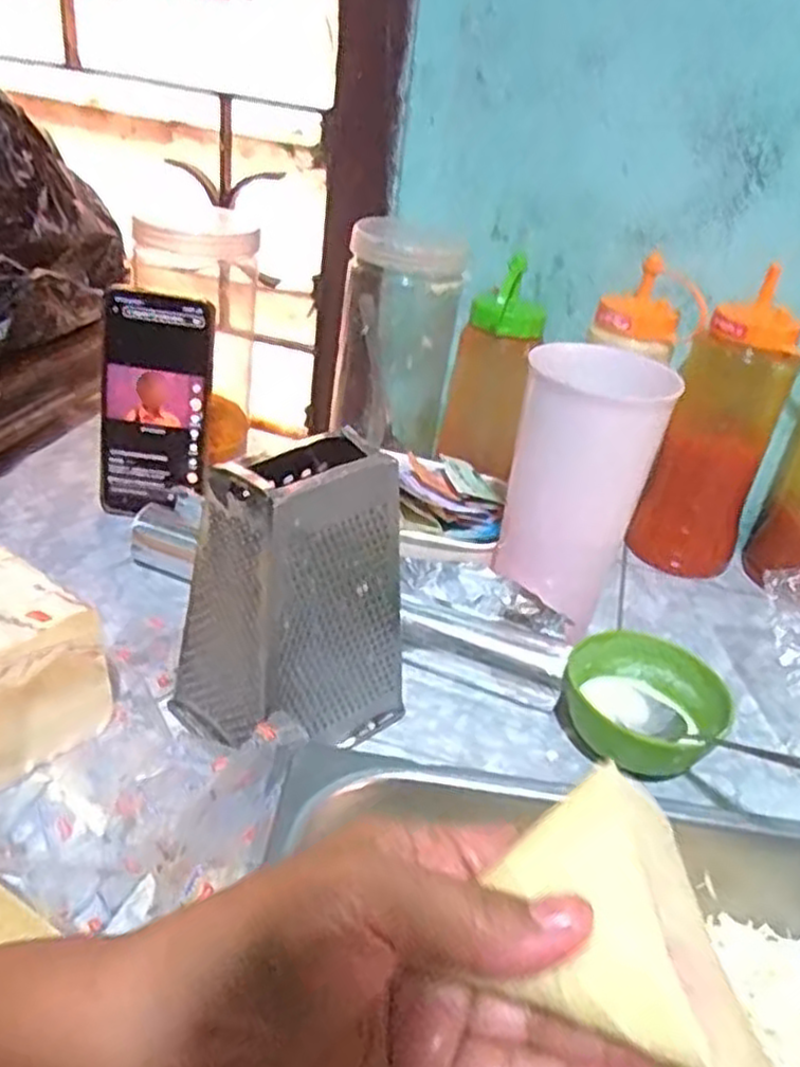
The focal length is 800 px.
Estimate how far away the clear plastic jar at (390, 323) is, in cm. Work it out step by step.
Edge pixels: (413, 226), (381, 448)
Real size across the line of sight: about 18.8 cm
Apparent size = sqrt((413 - 381)^2 + (448 - 226)^2) = 224 px
Distance from the camera = focal length * real size / apparent size = 800 * 18.8 / 224 = 67.1 cm
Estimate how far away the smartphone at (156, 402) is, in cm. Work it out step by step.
Edge pixels: (144, 291), (135, 515)
Real size across the line of sight: about 16.6 cm
Apparent size = sqrt((144 - 135)^2 + (515 - 291)^2) = 224 px
Distance from the camera = focal length * real size / apparent size = 800 * 16.6 / 224 = 59.3 cm
